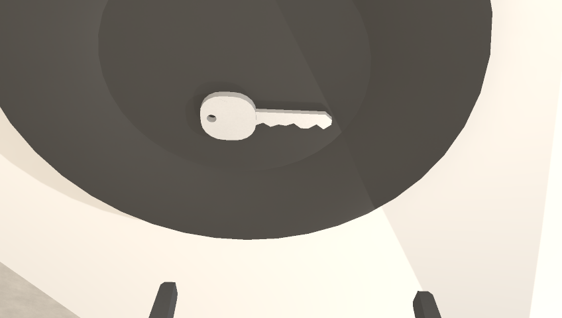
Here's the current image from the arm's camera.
Along the approach axis only, how far from the fingertips to the plate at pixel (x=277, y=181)? Tell me briefly.
80mm from the fingertips.
Which way should the end effector shift to line up with the key, left or right? Tell me briefly.
Easy: left.
how far forward along the gripper's axis is the key relative to the finger tips
Tell me briefly.
Approx. 79mm.
What's the lateral misalignment of the plate relative to the jaws? Tell me briefly.
Looks like 7mm left.
Would the gripper have to move left or right to meet the spot at pixel (x=327, y=251)? Tell me briefly.
Right, no doubt.
